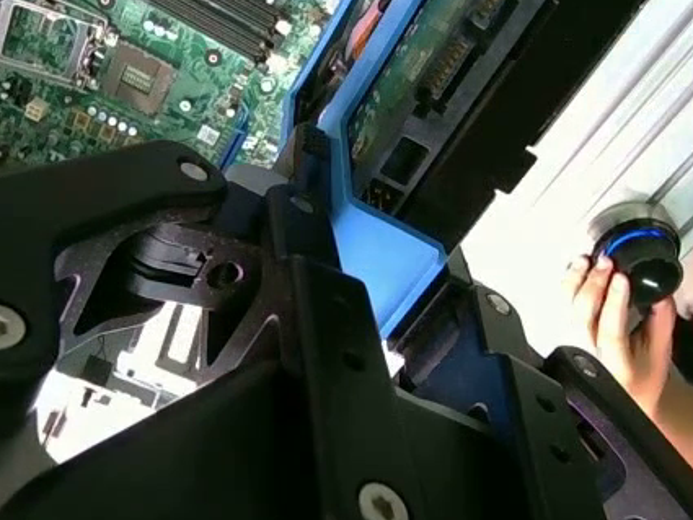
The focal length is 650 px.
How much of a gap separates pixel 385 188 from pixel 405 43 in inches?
1.43

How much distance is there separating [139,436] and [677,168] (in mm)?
498

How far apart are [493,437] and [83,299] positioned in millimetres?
63

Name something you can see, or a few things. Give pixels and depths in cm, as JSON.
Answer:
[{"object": "disk", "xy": [459, 13], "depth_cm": 12.7}]

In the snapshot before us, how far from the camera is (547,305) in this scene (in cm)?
54.8

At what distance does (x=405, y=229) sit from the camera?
0.13 meters

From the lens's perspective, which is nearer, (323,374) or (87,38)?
(323,374)

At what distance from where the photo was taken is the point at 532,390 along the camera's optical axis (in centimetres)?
10.1

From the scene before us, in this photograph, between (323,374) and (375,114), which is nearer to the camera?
(323,374)

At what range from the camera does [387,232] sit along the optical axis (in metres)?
0.13

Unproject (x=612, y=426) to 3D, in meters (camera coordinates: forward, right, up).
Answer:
(0.111, 0.045, -0.028)

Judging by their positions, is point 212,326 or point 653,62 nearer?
point 212,326

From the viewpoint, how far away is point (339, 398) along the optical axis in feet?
0.25

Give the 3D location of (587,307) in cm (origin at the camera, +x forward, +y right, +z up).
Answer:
(50.0, 18.4, -3.6)

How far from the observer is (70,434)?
62.3 centimetres

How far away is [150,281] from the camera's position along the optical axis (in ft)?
0.34

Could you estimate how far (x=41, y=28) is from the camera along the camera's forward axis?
0.40 meters
